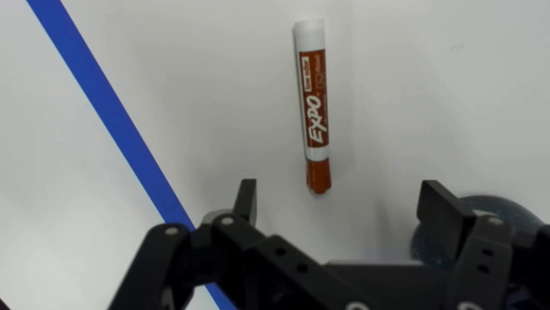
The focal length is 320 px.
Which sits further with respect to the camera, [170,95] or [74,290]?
[74,290]

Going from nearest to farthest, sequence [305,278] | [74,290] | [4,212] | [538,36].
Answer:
[305,278] → [538,36] → [4,212] → [74,290]

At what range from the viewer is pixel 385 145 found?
22.2cm

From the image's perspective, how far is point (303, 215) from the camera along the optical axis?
0.25 m

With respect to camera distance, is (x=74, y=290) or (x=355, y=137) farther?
(x=74, y=290)

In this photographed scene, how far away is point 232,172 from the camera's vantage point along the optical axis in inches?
9.61

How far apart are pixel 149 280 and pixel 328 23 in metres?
0.17

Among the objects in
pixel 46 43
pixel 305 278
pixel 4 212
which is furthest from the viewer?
pixel 4 212

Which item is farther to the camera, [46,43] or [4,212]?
[4,212]

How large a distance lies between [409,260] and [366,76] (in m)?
0.16

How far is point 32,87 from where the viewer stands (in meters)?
0.23

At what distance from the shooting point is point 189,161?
0.24 metres

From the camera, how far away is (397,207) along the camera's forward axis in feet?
0.79

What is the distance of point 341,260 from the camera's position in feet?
0.88

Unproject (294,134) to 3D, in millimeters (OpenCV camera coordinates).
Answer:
(13, -16, 226)

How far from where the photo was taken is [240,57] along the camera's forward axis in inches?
8.21

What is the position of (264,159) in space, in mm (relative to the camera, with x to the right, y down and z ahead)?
(-10, 2, 237)

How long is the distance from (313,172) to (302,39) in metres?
0.09

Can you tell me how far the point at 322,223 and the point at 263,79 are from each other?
0.403 feet

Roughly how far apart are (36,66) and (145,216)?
137 mm

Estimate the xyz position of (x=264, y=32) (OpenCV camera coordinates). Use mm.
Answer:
(-8, -79, 201)

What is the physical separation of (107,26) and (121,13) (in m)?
0.01

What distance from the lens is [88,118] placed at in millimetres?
238
